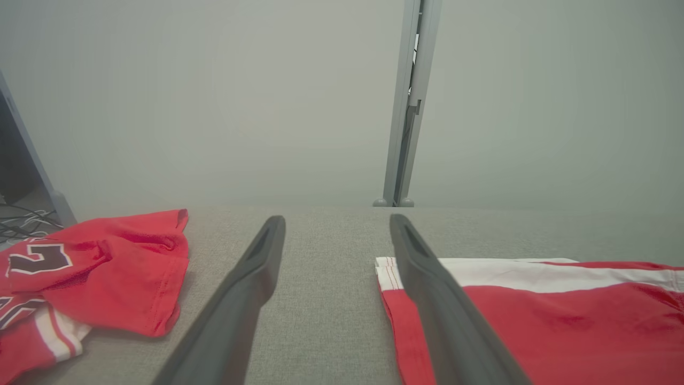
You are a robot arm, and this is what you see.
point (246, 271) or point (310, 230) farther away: point (310, 230)
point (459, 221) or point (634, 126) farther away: point (634, 126)
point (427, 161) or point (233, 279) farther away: point (427, 161)
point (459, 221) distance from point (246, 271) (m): 0.38
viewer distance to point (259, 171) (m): 0.69
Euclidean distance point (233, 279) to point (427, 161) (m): 0.66
